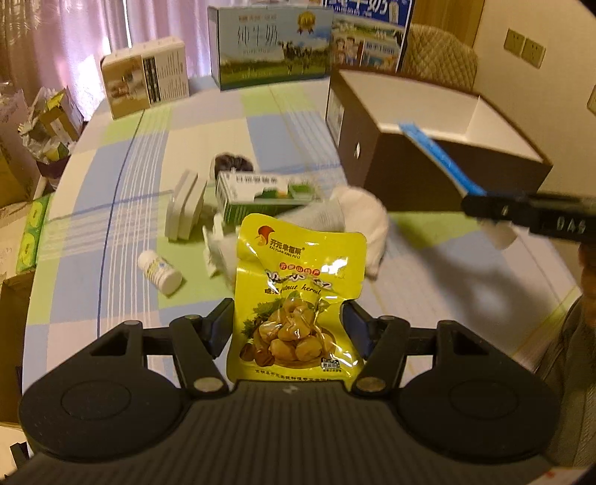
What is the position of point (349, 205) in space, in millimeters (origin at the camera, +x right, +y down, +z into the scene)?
(62, -34, 284)

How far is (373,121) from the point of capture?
27.1 centimetres

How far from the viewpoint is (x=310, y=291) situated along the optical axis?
152 millimetres

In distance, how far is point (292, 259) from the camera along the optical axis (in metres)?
0.162

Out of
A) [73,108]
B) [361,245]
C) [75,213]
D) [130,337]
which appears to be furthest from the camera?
[73,108]

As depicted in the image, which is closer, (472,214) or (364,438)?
(364,438)

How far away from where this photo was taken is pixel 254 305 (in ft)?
0.490

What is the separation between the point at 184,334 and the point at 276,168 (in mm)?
339

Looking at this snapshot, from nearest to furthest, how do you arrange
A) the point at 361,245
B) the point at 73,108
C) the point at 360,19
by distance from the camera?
the point at 361,245 → the point at 360,19 → the point at 73,108

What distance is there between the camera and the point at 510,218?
0.482 feet

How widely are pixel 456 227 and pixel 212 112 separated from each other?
48.0 centimetres

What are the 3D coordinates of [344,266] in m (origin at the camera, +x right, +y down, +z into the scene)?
(0.031, 0.017, 0.159)

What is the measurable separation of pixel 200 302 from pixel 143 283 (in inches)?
2.80

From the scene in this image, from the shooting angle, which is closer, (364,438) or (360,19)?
(364,438)

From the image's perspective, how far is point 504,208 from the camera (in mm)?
150

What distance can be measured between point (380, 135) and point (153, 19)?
1473 mm

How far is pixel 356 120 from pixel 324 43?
403 mm

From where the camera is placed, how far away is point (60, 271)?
0.261 meters

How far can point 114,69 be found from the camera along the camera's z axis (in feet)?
1.302

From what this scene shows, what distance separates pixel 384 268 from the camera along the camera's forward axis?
0.298 meters

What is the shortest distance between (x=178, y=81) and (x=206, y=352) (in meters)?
0.603

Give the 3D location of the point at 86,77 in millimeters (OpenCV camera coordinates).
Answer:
(-1111, -875, 1017)
